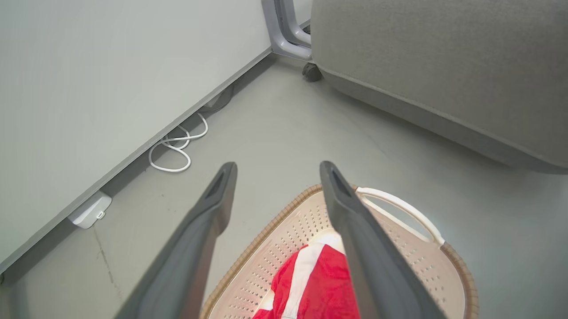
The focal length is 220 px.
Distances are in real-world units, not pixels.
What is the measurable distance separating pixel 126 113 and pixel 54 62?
15.3 centimetres

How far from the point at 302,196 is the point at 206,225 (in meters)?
0.239

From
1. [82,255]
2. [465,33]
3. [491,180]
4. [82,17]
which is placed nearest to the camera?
[465,33]

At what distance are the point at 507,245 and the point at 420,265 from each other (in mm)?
211

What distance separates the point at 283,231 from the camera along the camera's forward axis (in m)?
0.321

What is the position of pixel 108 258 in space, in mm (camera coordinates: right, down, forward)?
(-397, 240, 471)

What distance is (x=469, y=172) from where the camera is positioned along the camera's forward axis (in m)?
0.432

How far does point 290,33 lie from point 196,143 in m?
0.477

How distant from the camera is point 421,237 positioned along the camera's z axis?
262mm

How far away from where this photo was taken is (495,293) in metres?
0.317

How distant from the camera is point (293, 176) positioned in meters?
0.508

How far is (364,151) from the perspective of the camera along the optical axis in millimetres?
513

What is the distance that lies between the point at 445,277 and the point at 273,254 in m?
0.226

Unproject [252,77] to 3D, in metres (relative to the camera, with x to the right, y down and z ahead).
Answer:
(-0.109, -0.262, 0.756)

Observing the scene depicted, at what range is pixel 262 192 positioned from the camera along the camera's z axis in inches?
19.66

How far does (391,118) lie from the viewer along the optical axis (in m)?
0.549

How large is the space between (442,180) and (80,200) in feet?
2.665

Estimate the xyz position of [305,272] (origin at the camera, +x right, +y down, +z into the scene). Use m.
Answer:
(0.034, 0.192, 0.343)

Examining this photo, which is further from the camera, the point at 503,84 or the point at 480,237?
the point at 480,237

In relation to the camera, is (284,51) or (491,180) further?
(284,51)

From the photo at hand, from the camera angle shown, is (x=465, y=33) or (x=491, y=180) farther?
(x=491, y=180)

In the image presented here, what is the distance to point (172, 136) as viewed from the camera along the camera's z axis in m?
0.647

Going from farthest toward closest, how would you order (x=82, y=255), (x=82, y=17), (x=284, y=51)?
(x=284, y=51)
(x=82, y=255)
(x=82, y=17)
